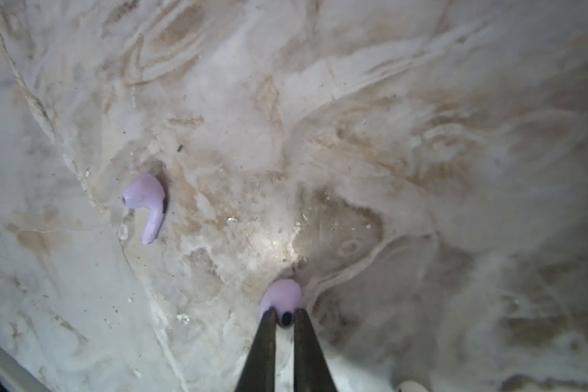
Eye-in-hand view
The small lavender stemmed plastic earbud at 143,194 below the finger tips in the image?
No.
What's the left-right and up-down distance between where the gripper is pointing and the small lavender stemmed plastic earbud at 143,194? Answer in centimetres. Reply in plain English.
You point straight at the small lavender stemmed plastic earbud at 143,194 after moving 6.0cm left and 3.4cm up.
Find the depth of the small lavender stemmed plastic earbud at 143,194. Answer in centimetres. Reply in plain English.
Measured from the camera, the small lavender stemmed plastic earbud at 143,194 is 10.9cm away.
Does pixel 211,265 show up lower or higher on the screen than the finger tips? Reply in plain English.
Pixel 211,265 is higher in the picture.
